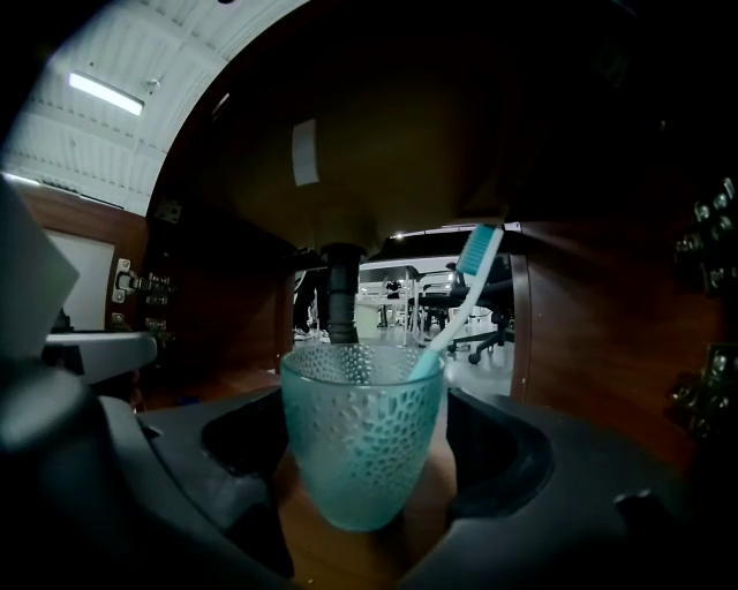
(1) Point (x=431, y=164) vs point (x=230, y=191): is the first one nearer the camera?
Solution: Yes.
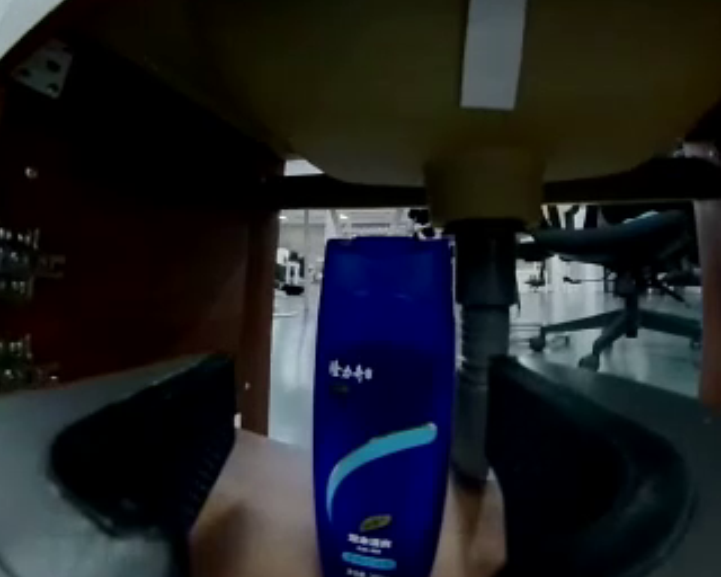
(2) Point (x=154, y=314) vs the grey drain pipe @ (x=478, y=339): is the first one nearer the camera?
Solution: No.
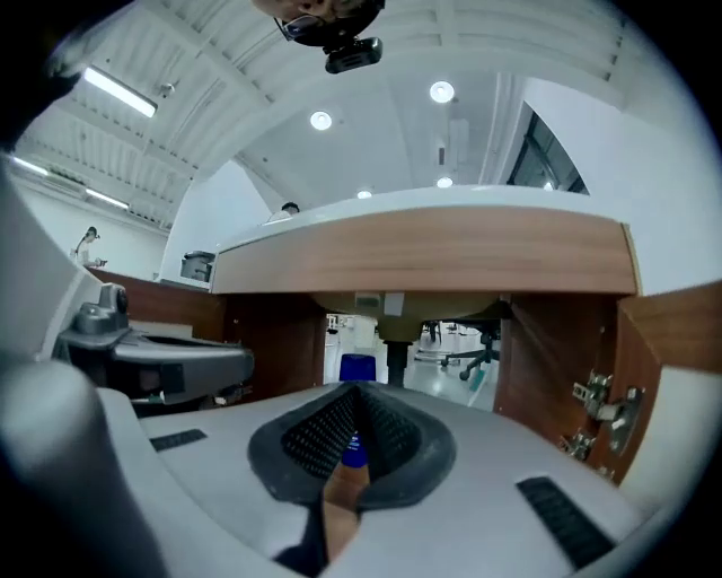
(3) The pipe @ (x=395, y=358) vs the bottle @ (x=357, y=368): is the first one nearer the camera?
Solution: No.
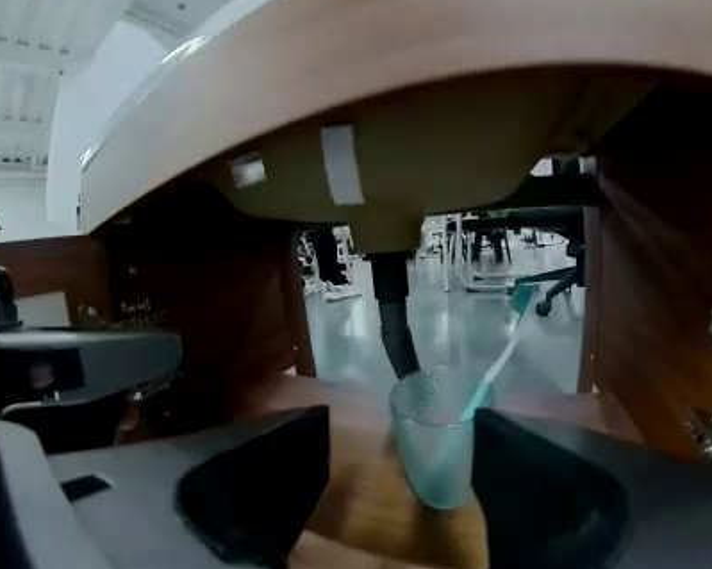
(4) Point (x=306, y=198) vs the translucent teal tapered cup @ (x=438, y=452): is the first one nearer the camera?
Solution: No.
